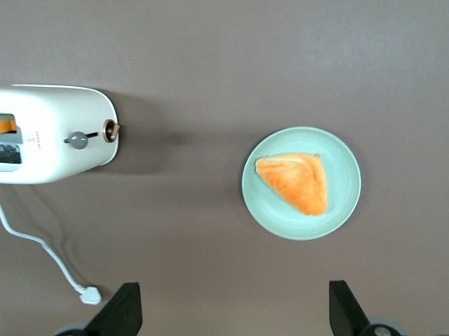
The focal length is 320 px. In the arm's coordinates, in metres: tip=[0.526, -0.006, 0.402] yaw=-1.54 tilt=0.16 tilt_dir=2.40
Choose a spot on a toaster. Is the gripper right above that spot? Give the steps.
Toaster: pixel (52, 132)
Spot straight below the gripper: (280, 143)
Offset right in the image ≈ -0.290 m
Offset up in the image ≈ 0.041 m
Image right, in the arm's axes = (cos(yaw), sin(yaw)) = (cos(-1.54), sin(-1.54)) = (0.031, -1.000)
Image up, in the arm's axes = (-sin(yaw), cos(yaw)) = (1.000, 0.031)
Move = offset right · image right + offset up · image up = -0.290 · (0.031, -1.000) + 0.041 · (1.000, 0.031) = (0.032, 0.291) m
Goal = tip + move = (0.526, -0.006) + (0.032, 0.291) = (0.558, 0.285) m
Length of the move = √(0.032² + 0.291²) = 0.293 m
Lined up (within 0.02 m)? 0.293 ≥ 0.02, so no
